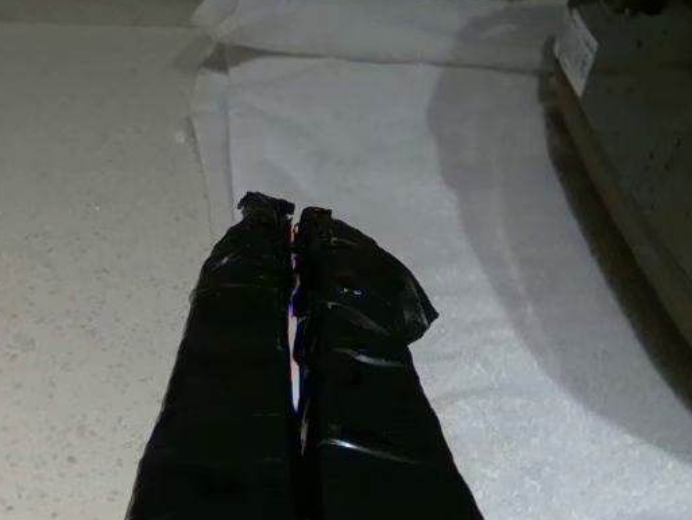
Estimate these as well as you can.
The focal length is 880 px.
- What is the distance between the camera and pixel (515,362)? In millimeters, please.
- approximately 437 mm
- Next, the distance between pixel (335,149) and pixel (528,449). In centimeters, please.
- approximately 23.3 cm
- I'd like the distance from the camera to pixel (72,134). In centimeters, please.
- approximately 54.4 cm
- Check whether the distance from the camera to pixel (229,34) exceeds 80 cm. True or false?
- false
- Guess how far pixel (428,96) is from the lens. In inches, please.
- approximately 23.5 in
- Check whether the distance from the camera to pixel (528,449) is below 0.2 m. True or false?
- false
